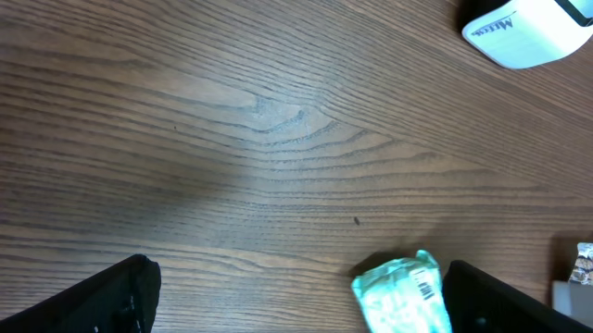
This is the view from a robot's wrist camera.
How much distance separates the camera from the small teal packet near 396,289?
26.2 centimetres
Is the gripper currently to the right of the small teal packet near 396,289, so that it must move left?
No
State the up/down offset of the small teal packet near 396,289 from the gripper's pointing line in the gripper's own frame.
Down: 14.0 centimetres
